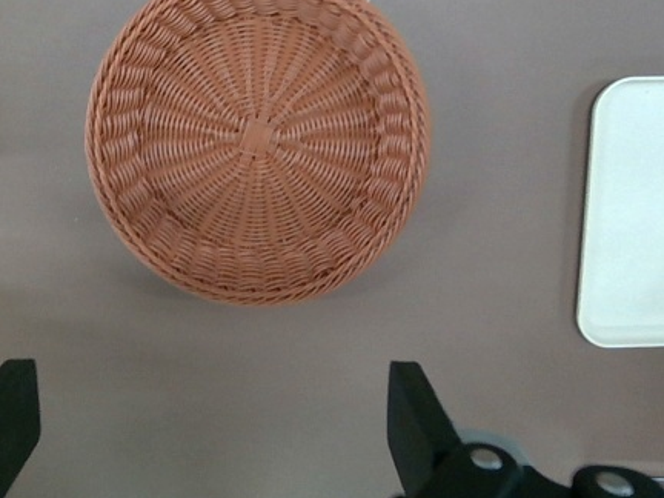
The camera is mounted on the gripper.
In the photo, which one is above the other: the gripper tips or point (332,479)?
the gripper tips

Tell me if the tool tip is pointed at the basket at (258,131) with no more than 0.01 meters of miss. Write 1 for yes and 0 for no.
0

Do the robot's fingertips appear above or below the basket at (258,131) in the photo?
below

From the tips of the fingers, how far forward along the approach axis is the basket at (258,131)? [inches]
15.4 inches

